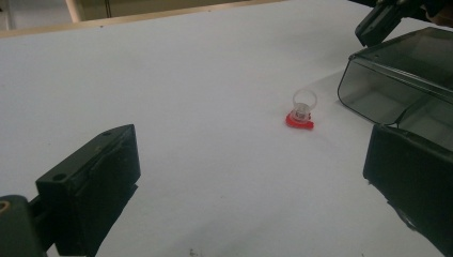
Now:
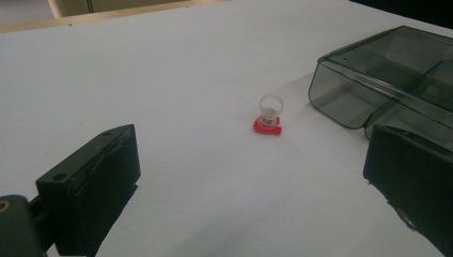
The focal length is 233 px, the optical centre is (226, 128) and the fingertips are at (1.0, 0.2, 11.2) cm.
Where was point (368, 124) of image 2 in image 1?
[401, 120]
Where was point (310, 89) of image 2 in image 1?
[339, 86]
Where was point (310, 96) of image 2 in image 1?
[339, 94]
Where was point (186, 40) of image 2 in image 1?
[213, 40]
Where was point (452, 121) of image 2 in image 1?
out of view
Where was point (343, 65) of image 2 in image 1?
[375, 62]
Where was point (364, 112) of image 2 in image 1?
[396, 109]
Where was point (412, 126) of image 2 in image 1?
[444, 124]
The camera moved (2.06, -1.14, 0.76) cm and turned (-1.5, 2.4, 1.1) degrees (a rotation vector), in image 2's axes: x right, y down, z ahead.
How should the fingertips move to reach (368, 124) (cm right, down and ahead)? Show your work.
In image 1: (401, 120)
Lens distortion: small, but there's too little parallax to triangulate reliably
Depth ≈ 18.9 cm
Right of the camera = (x − centre x) × depth / focal length = (368 − 226) × 18.9 / 233 = 11.5 cm
Down from the camera = (y − centre y) × depth / focal length = (124 − 128) × 18.9 / 233 = -0.3 cm
From the fingertips = (right, down, depth) − fingertips = (11.5, -0.3, 18.9) − (1.0, 0.2, 11.2) = (10.5, -0.5, 7.7) cm
Between the fingers? no
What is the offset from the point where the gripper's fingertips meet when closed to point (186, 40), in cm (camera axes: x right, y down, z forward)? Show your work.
In image 1: (213, 40)
Lens distortion: small
Without the rotation = (213, 40) rotated by (1.5, -2.4, -1.1) degrees = (201, 33)
Parallax in x = 201 − 186 = 15 px
Pixels from centre = 201 − 226 = -25 px
Depth = (focal length × move right − pixels from centre × move ahead) / parallax = (233 × 2.06 − (-25) × 0.76) / 15 = (479.98 − (-19)) / 15 = 498.98 / 15 = 33.3 cm
Right of the camera = (x − centre x) × depth / focal length = (186 − 226) × 33.3 / 233 = -5.7 cm
Down from the camera = (y − centre y) × depth / focal length = (40 − 128) × 33.3 / 233 = -12.6 cm
From the fingertips = (right, down, depth) − fingertips = (-5.7, -12.6, 33.3) − (1.0, 0.2, 11.2) = (-6.7, -12.8, 22.1) cm
Between the fingers? no
